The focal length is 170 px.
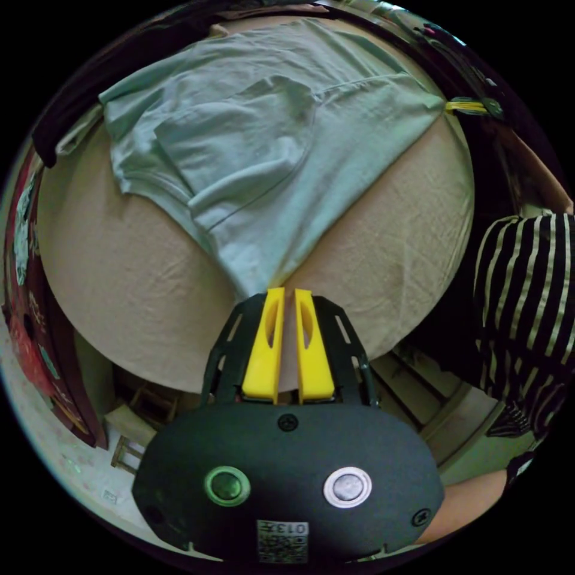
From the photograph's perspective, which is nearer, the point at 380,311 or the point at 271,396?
the point at 271,396

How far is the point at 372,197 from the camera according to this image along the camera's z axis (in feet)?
0.517

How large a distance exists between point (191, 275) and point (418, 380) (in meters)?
0.766

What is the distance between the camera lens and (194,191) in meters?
0.124

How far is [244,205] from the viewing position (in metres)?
0.128

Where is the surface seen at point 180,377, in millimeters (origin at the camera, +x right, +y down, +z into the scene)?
(-145, 111, 175)

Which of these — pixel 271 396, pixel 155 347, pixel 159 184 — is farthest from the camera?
pixel 155 347

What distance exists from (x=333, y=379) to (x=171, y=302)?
0.168 m

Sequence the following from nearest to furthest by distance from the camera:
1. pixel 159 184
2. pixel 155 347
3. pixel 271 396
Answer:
pixel 271 396 → pixel 159 184 → pixel 155 347

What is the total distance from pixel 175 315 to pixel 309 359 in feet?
0.505

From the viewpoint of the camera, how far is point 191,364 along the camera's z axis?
0.173 meters

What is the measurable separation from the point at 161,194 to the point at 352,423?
0.707 feet

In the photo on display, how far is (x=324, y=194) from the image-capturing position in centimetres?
14.5

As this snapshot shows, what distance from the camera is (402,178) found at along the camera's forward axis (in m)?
0.155

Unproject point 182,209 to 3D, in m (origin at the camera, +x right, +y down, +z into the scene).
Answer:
(-0.102, -0.077, 0.127)

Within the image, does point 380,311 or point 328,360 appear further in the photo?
point 380,311

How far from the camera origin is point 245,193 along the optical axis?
123mm

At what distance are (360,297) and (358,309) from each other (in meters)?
0.015

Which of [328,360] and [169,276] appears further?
[169,276]

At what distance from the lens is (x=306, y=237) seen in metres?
0.152

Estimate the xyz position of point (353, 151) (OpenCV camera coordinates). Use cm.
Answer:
(6.7, -15.3, 13.7)

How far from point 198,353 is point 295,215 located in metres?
0.182

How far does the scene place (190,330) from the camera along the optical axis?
16.1cm
